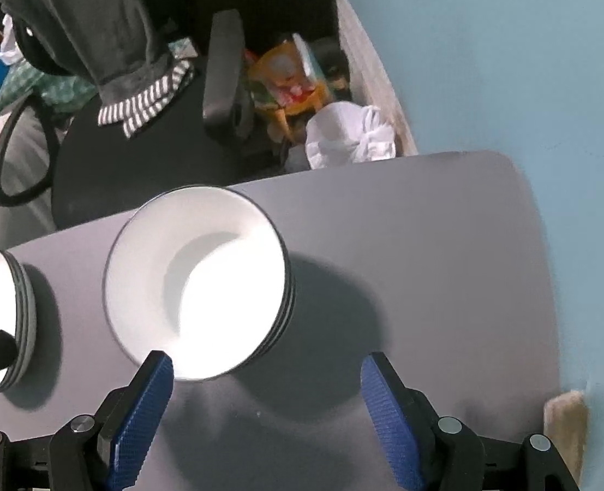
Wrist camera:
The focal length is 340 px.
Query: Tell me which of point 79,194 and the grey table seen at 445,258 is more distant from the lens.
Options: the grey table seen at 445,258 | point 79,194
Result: point 79,194
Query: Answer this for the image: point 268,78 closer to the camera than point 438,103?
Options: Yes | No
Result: No
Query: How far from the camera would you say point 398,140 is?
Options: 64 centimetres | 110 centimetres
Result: 64 centimetres
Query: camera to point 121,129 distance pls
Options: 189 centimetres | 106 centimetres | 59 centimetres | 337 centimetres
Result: 59 centimetres
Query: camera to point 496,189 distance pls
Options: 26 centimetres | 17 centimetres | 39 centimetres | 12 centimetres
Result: 26 centimetres
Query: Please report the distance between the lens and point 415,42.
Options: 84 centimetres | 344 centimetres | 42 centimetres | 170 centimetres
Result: 42 centimetres
